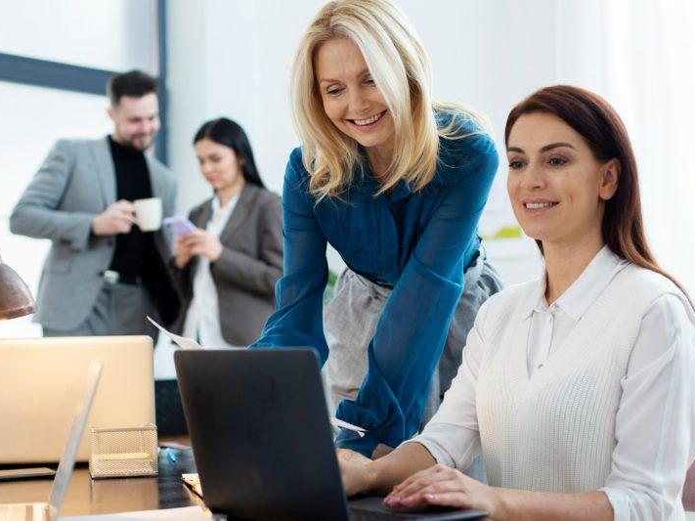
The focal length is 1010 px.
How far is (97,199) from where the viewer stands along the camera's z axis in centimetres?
440

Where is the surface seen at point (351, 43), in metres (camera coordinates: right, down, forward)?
(0.01, -0.40, 1.87)

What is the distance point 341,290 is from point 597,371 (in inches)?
36.5

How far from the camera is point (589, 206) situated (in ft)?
5.18

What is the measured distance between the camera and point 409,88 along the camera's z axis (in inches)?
74.9

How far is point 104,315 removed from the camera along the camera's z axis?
176 inches

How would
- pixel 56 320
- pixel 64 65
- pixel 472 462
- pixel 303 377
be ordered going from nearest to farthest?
pixel 303 377
pixel 472 462
pixel 56 320
pixel 64 65

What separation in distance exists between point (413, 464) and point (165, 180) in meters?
3.41

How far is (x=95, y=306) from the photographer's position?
14.6ft

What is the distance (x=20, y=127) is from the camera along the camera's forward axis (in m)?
5.49

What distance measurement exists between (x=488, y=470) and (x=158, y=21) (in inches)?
192

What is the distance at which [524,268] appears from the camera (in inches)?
185

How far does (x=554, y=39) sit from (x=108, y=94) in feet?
6.55

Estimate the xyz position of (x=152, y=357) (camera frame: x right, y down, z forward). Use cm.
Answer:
(-37, 18, 189)

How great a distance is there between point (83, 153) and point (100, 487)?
116 inches

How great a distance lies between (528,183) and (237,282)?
2866 mm

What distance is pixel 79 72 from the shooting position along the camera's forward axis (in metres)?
5.65

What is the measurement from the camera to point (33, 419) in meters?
1.88

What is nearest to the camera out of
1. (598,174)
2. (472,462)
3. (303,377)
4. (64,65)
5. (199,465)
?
(303,377)

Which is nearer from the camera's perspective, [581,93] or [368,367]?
[581,93]

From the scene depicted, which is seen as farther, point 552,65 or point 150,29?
point 150,29

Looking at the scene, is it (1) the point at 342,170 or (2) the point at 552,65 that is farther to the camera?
(2) the point at 552,65

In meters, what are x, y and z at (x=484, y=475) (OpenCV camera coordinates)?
(0.28, 0.44, 2.08)
